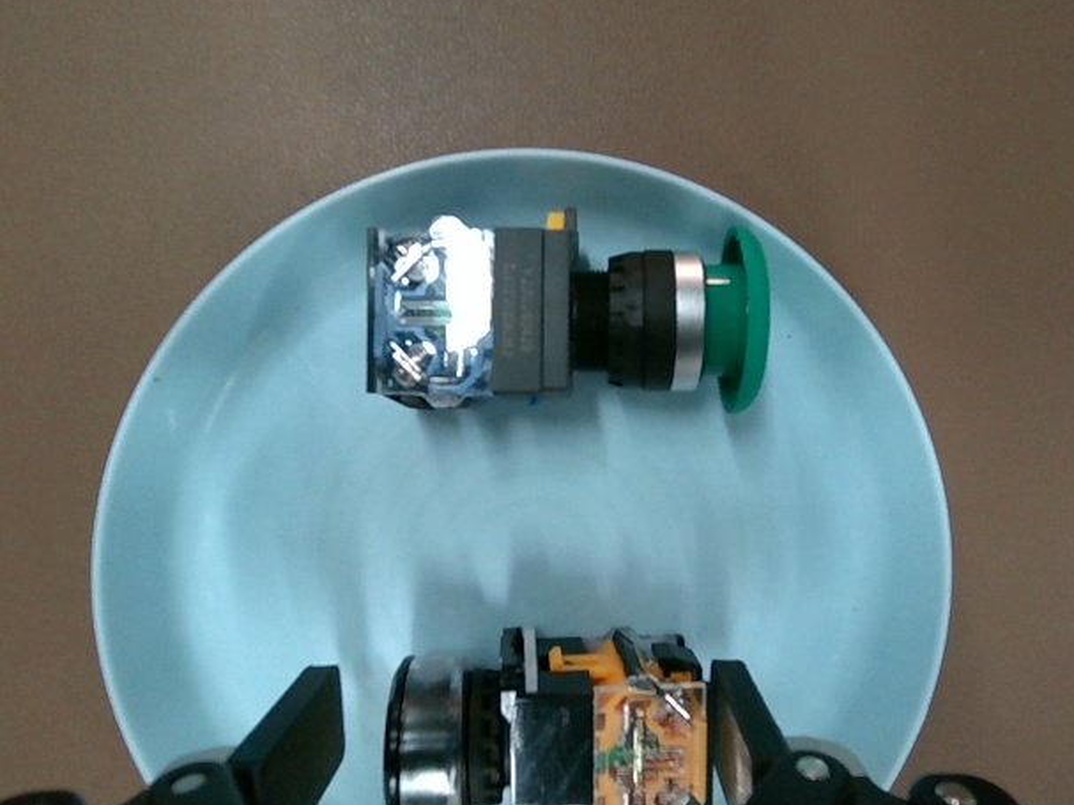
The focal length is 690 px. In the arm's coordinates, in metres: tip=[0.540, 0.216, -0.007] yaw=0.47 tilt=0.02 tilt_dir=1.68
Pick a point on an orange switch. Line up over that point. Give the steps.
Orange switch: at (551, 754)
Where the gripper would land: (528, 682)
Gap right in the picture ≈ 0.007 m
Gap up in the picture ≈ -0.002 m
Picture right, in the arm's axes = (cos(yaw), sin(yaw)) = (cos(0.47), sin(0.47)) = (0.892, 0.453)
Picture up, in the arm's axes = (-sin(yaw), cos(yaw)) = (-0.453, 0.892)
Move = gap right × picture right + gap up × picture up = 0.007 × (0.892, 0.453) + (-0.002) × (-0.453, 0.892) = (0.007, 0.001) m
Goal = tip + move = (0.540, 0.216) + (0.007, 0.001) = (0.547, 0.217) m
Distance to move = √(0.007² + 0.001²) = 0.007 m
Lined up already (within 0.02 m)? 0.007 < 0.02, so yes
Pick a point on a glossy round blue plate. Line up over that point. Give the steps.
Glossy round blue plate: at (214, 524)
Where the gripper would land: (528, 682)
Gap right in the picture ≈ -0.073 m
Gap up in the picture ≈ 0.040 m
Picture right, in the arm's axes = (cos(yaw), sin(yaw)) = (cos(0.47), sin(0.47)) = (0.892, 0.453)
Picture up, in the arm's axes = (-sin(yaw), cos(yaw)) = (-0.453, 0.892)
Move = gap right × picture right + gap up × picture up = -0.073 × (0.892, 0.453) + 0.040 × (-0.453, 0.892) = (-0.083, 0.003) m
Goal = tip + move = (0.540, 0.216) + (-0.083, 0.003) = (0.457, 0.219) m
Distance to move = √((-0.083)² + 0.003²) = 0.083 m
Lined up already (within 0.02 m)? 0.083 ≥ 0.02, so no
